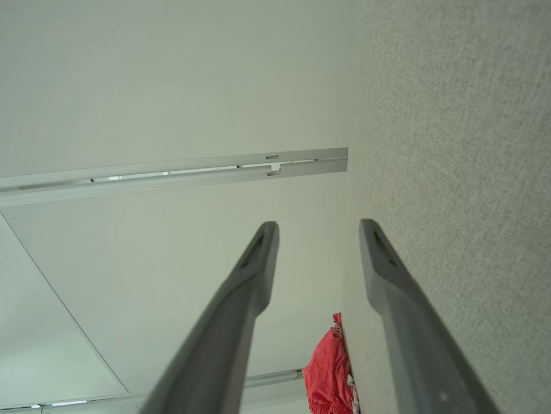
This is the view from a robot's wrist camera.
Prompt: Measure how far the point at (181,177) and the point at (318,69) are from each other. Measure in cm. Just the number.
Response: 46.9

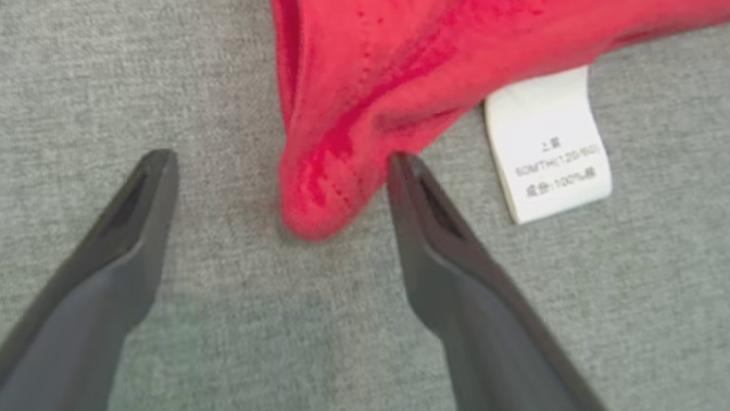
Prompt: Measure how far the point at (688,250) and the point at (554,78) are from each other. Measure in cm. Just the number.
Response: 5.3

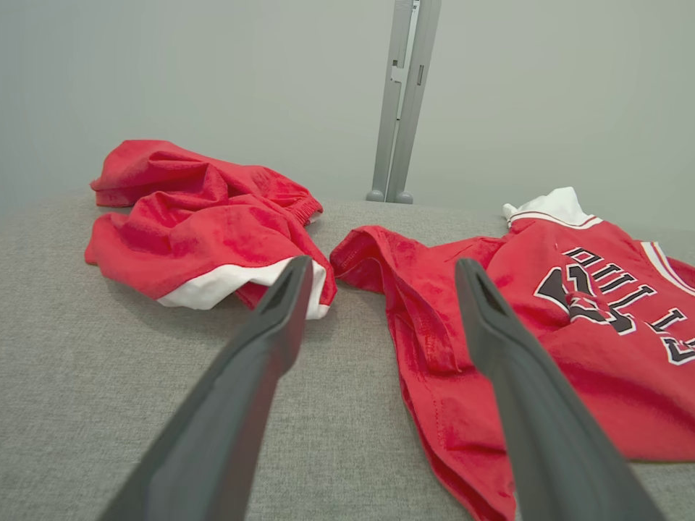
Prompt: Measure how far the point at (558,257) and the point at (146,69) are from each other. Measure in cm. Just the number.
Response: 72.4

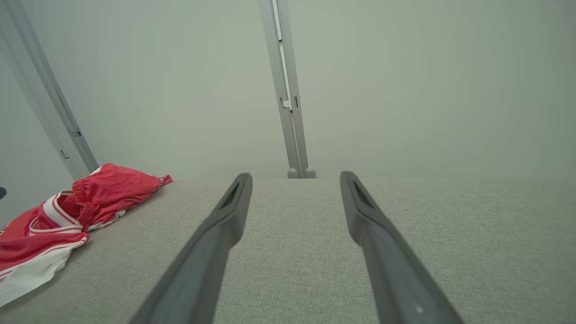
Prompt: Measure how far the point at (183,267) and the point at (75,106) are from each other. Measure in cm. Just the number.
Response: 137.1

